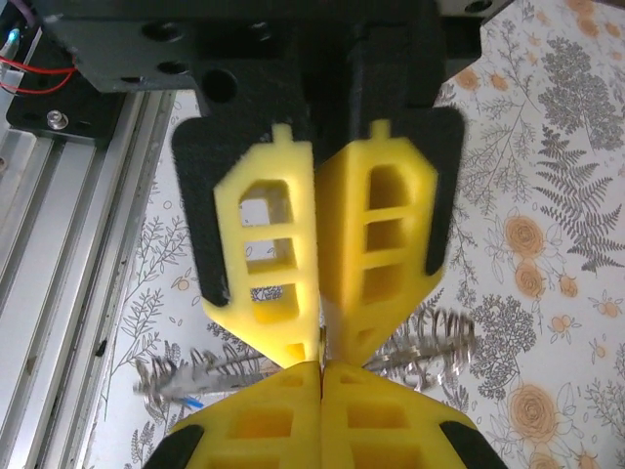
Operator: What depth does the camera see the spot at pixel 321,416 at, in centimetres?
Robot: Depth: 6.5 cm.
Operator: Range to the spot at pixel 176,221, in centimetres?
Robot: About 28.2 cm.
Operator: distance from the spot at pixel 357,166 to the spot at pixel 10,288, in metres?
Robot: roughly 0.268 m
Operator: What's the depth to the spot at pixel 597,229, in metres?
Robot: 0.365 m from the camera.
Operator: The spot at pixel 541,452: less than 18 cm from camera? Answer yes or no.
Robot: No.
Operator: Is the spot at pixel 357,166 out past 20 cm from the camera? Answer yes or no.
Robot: No.
